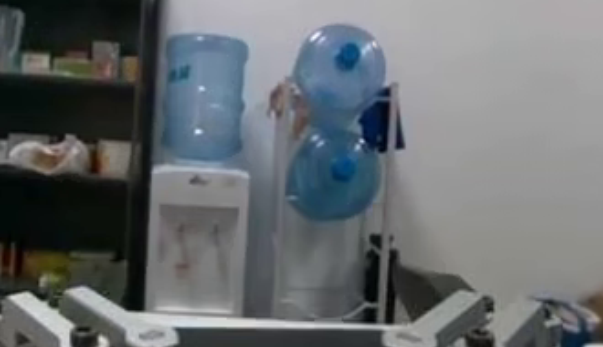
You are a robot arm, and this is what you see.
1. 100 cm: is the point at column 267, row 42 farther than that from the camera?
yes
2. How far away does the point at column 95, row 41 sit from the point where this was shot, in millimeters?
Depth: 2054 mm.
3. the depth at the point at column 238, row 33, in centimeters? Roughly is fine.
I'd say 215 cm.
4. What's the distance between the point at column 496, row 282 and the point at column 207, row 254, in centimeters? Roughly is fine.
About 114 cm apart.
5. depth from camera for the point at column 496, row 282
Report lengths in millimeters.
I'd say 2347 mm.
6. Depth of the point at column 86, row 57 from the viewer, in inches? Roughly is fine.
The depth is 80 in.
